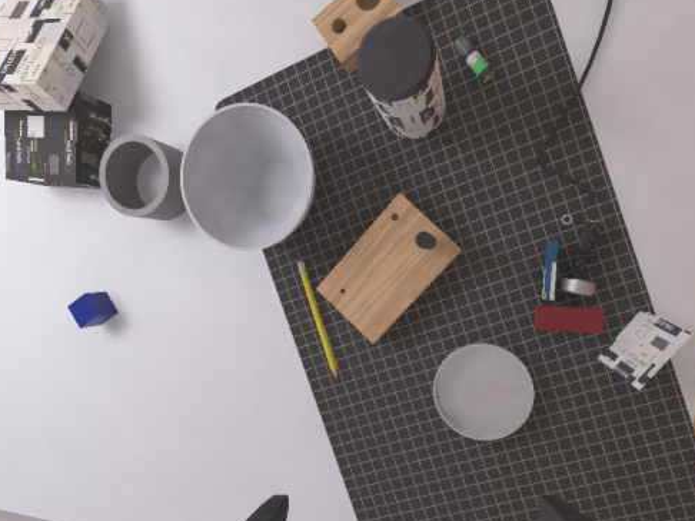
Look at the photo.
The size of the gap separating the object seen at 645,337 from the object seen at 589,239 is 5.1 centimeters.
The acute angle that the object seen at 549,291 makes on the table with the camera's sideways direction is 88 degrees.
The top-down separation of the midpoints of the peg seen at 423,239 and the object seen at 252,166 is 19.0 centimeters.
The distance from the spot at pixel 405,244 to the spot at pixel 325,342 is 15.0 centimeters.
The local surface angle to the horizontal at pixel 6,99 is 65 degrees.
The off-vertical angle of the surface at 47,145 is 90 degrees.
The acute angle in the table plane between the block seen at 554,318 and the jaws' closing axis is 1 degree.
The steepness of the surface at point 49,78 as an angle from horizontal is 89 degrees.
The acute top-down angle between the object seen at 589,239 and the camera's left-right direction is 80 degrees.
